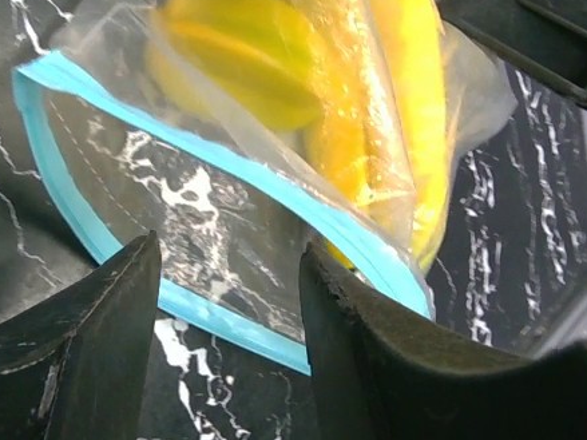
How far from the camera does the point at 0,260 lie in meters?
0.184

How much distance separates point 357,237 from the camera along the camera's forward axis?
157 millimetres

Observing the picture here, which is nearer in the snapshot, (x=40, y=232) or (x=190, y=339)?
(x=40, y=232)

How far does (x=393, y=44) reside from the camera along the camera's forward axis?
0.765 feet

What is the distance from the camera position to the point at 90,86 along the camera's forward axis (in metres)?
0.153

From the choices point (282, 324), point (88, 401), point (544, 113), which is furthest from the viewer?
point (544, 113)

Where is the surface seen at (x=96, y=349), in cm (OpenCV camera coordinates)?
(-3.2, 2.1, 8.4)

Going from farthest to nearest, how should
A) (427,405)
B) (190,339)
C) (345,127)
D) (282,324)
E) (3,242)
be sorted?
(282,324) > (190,339) > (345,127) > (3,242) > (427,405)

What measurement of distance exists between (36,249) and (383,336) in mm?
157

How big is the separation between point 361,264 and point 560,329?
0.477 metres

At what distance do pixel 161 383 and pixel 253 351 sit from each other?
48 millimetres

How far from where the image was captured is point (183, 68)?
19.5cm

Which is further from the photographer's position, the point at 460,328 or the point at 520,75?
the point at 520,75

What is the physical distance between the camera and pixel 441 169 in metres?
0.246

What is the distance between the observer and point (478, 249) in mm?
435

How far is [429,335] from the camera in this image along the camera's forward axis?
0.085m

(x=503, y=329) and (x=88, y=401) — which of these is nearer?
(x=88, y=401)

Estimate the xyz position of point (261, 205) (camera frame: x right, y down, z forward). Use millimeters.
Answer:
(-17, -8, 271)

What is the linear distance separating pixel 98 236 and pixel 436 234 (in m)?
0.150

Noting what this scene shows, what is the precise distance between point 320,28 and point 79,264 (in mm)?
137

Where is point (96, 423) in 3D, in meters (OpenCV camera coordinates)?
(-0.032, 0.033, 0.085)

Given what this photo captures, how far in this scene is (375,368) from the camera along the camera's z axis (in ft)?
0.245

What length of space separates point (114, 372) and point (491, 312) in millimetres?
408
